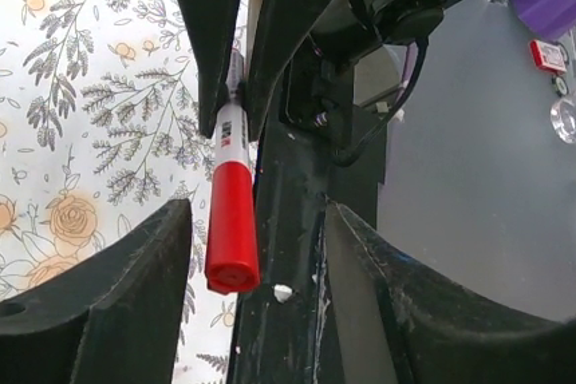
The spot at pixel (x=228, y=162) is 0.183 m above the work surface.
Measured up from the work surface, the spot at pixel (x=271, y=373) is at 0.000 m.
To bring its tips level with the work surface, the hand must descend 0.181 m.
